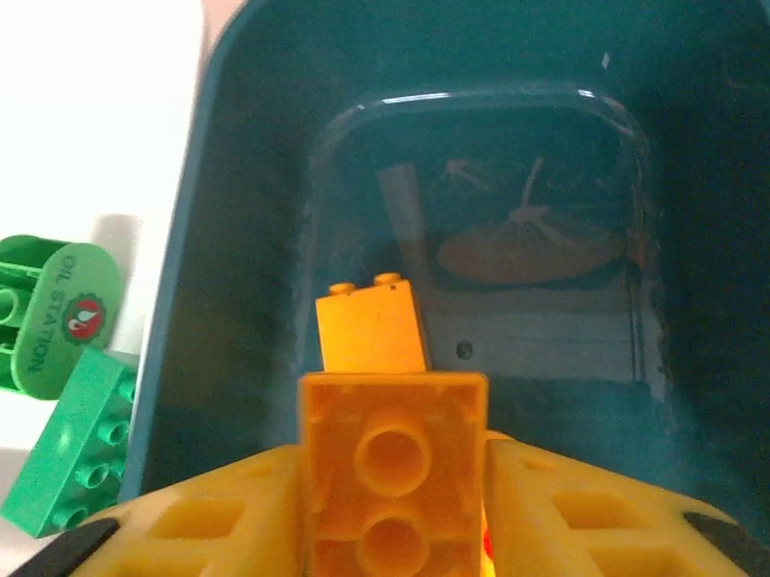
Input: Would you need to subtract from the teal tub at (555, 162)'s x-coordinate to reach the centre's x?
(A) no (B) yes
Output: (B)
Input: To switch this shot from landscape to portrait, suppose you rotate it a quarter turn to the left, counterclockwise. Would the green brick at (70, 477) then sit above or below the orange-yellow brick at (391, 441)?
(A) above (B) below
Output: (B)
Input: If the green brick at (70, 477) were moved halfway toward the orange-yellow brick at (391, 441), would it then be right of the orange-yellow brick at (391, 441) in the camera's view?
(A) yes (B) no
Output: (B)
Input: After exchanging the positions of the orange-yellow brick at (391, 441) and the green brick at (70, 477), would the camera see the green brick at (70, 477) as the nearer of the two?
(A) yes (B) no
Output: (A)
